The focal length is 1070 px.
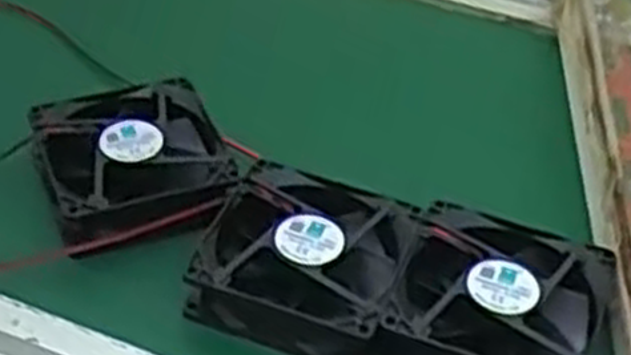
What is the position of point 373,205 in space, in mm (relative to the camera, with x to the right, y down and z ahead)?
(25, 12, 461)

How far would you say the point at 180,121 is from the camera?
499mm

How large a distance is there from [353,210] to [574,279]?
9.5 centimetres

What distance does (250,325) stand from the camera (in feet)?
1.406

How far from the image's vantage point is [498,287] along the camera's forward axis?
16.80 inches

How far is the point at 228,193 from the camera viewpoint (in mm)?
462

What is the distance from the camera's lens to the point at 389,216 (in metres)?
0.456

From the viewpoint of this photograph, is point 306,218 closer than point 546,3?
Yes

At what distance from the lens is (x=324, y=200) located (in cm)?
45.9

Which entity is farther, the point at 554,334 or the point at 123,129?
the point at 123,129

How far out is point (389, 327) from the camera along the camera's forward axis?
0.409 metres

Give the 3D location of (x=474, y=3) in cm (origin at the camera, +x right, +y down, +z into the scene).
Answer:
(9.3, -10.2, 62.3)

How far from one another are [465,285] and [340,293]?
5.0 cm

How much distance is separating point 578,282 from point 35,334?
0.719 ft

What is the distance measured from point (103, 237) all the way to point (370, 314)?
0.117m

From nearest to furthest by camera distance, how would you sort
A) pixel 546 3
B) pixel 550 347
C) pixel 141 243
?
pixel 550 347 < pixel 141 243 < pixel 546 3

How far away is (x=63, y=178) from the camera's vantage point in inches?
18.51

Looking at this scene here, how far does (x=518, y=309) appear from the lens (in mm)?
422

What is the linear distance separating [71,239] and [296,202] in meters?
0.097

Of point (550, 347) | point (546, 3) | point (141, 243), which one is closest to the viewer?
point (550, 347)

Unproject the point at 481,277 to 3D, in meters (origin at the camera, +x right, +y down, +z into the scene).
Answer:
(0.066, 0.040, 0.430)

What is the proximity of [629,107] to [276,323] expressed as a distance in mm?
240

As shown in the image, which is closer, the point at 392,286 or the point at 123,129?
the point at 392,286
